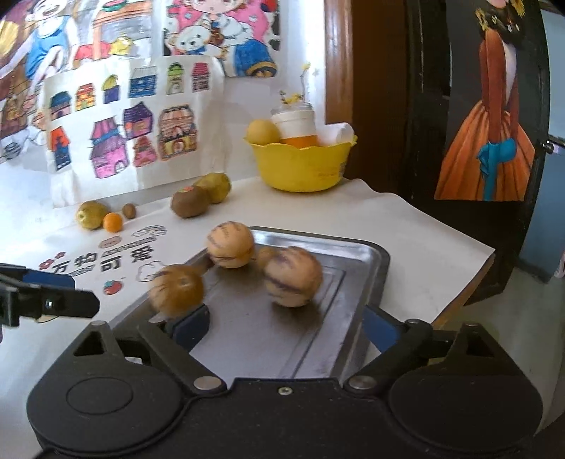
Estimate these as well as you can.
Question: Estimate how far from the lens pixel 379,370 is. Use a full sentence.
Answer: From where the picture was taken, pixel 379,370 is about 2.4 in away.

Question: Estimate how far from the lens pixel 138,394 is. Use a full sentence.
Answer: From where the picture was taken, pixel 138,394 is about 1.8 in away.

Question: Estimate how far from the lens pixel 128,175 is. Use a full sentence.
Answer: From where the picture was taken, pixel 128,175 is about 16.6 in away.

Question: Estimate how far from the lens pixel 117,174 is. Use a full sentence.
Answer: From where the picture was taken, pixel 117,174 is about 16.2 in away.

